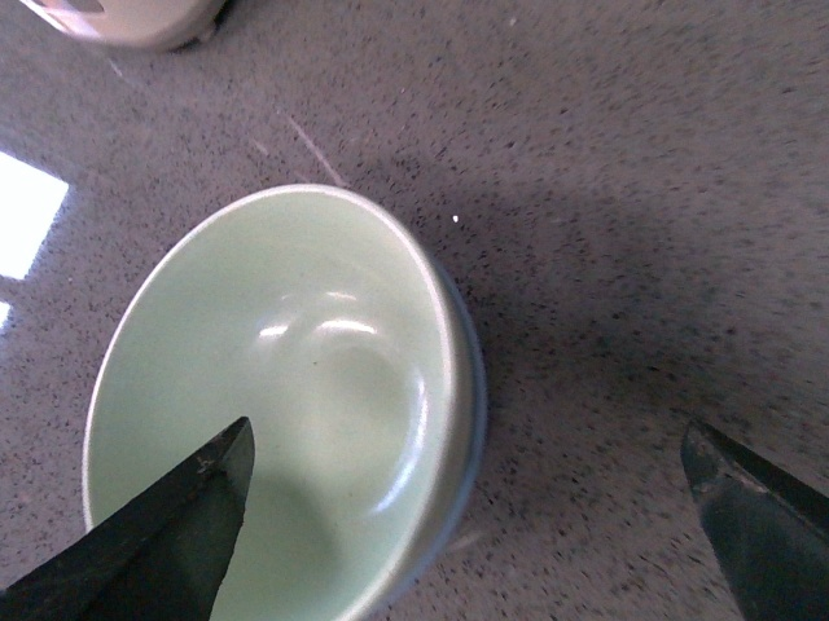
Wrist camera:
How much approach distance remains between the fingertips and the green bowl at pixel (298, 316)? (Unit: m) 0.116
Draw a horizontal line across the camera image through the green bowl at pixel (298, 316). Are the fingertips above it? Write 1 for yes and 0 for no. 0
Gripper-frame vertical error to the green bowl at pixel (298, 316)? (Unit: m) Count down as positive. 0.041
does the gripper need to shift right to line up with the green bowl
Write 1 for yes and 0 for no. 0
